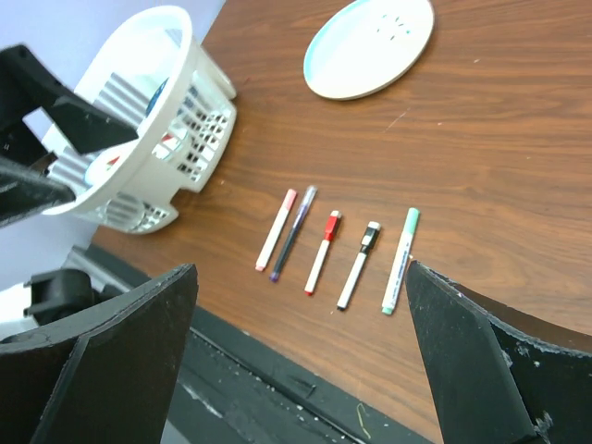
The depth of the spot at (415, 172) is 0.44 m.
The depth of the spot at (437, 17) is 0.52 m.
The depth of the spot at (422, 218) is 0.42 m.
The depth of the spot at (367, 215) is 0.45 m.
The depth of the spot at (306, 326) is 0.44 m.
